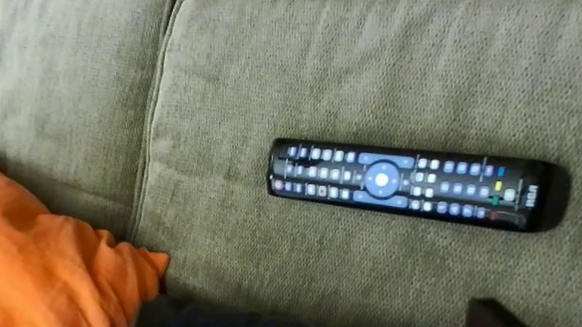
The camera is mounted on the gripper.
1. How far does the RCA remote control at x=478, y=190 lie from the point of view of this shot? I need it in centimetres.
Depth: 35.9 centimetres.
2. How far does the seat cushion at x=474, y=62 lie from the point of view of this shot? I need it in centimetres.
Depth: 37.9 centimetres.
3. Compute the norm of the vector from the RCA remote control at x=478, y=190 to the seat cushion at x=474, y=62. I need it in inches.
The distance is about 3.6 inches.
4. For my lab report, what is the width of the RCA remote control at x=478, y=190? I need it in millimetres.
Approximately 43 millimetres.
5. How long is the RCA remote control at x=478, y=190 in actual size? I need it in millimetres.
Roughly 201 millimetres at its longest.
